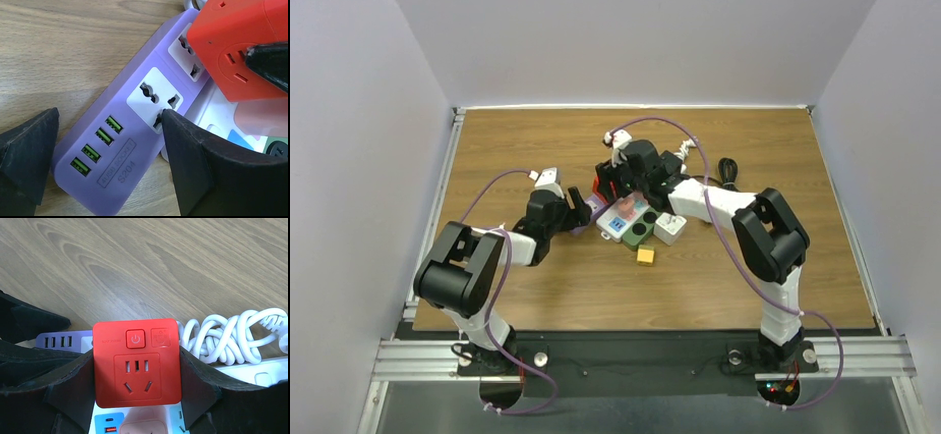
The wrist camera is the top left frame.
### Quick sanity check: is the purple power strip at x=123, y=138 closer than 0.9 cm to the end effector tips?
No.

